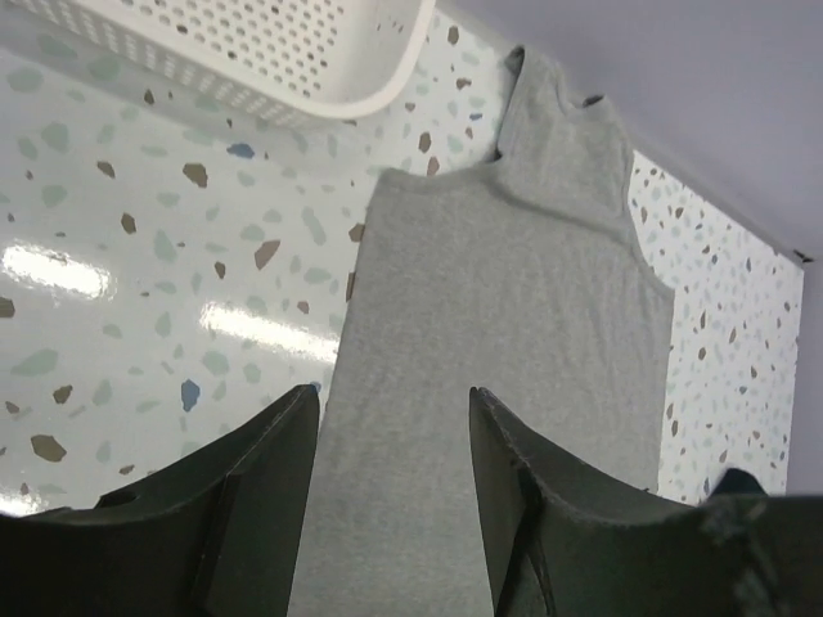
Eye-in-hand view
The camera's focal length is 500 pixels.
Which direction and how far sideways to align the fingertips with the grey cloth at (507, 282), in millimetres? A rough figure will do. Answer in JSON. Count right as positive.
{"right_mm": 97}
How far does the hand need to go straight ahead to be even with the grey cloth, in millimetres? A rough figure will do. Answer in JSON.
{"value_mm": 274}
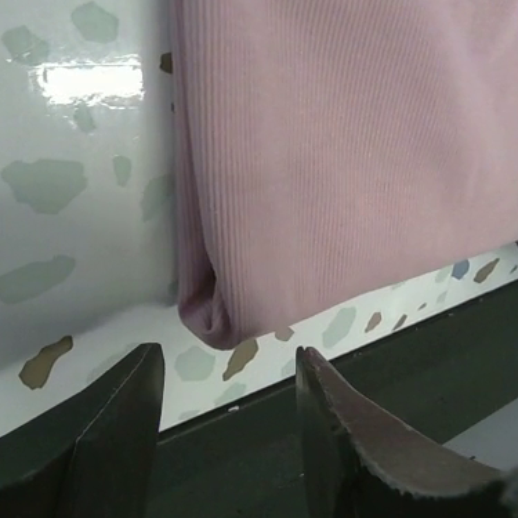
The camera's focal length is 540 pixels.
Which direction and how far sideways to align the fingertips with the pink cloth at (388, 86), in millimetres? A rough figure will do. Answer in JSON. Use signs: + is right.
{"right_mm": 48}
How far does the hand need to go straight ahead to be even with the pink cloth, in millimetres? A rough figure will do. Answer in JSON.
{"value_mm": 67}
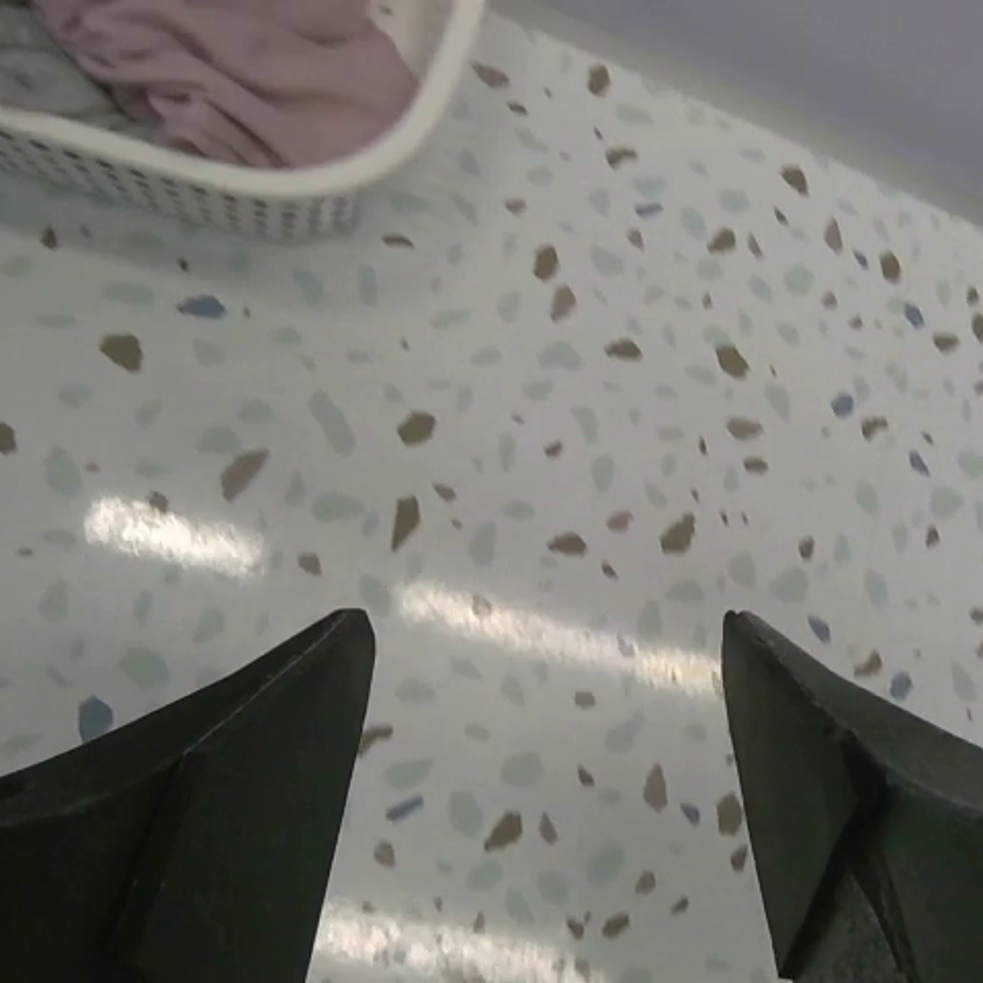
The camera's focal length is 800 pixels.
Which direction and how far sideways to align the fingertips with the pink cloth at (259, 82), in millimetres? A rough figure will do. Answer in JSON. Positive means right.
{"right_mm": -119}
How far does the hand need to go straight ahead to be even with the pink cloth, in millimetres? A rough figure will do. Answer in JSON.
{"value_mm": 248}
